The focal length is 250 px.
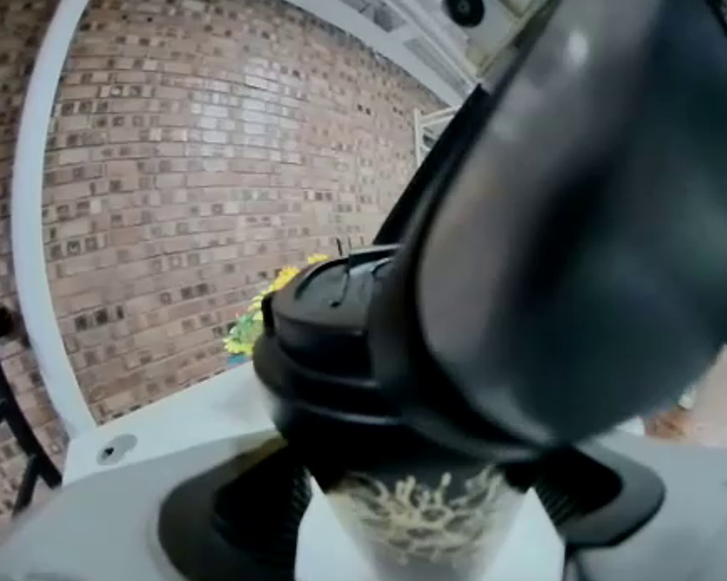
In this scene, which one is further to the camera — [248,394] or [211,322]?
[211,322]

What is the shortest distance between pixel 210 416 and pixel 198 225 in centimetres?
83.6

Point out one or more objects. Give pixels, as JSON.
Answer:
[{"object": "tapered travel cup", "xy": [412, 546]}]

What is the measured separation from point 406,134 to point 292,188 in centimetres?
108.3

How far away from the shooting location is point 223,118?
35.12 inches

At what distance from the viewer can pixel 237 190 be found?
0.990m

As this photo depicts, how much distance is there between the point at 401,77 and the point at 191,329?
2.103m

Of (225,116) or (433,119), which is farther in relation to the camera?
(433,119)

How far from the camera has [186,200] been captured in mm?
857

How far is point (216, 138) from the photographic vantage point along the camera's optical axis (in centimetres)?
89.4

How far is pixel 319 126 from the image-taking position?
121.3 cm

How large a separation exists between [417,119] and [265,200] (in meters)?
1.394

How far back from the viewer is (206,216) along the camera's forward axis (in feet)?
3.019

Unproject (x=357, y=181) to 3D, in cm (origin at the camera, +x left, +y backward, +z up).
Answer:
(4.7, -144.3, 64.5)

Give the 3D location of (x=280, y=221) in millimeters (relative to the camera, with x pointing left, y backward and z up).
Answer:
(385, -1143, 314)

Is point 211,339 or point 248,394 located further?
point 211,339

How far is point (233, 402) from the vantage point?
1.128 ft

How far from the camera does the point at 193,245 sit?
0.896 m
